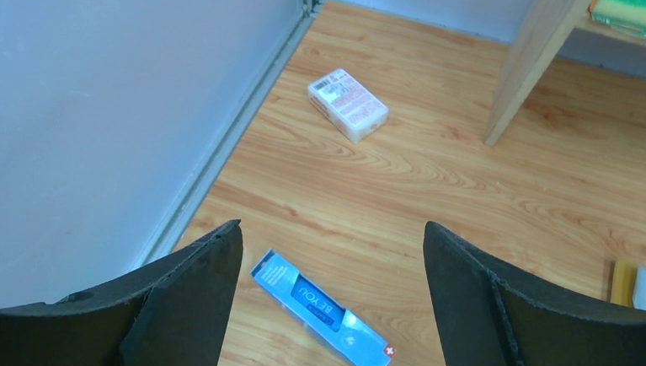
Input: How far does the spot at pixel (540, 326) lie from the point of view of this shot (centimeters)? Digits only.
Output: 6.3
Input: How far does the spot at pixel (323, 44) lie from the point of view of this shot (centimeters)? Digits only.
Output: 63.2
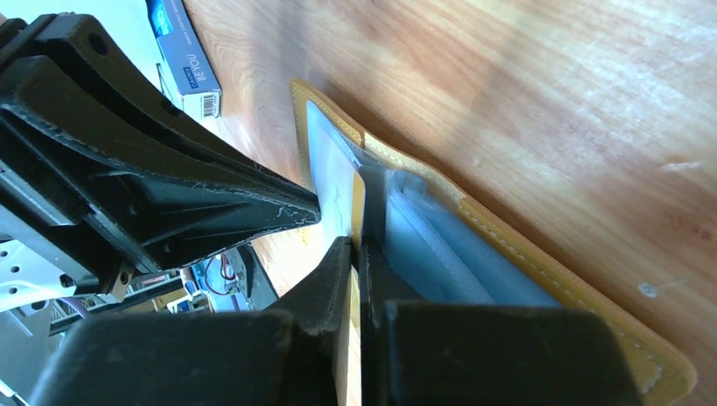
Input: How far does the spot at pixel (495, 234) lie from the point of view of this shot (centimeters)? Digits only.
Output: 9.6
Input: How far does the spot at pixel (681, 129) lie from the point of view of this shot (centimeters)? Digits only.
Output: 6.1
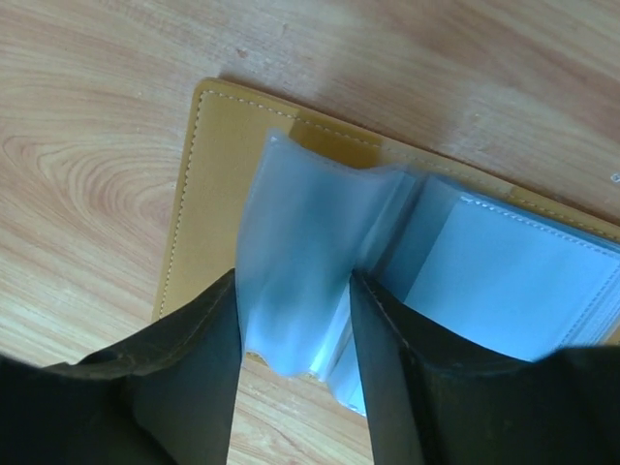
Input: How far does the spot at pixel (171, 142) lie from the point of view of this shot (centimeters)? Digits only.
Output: 14.1
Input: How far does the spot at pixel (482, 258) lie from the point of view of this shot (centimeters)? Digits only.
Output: 13.5
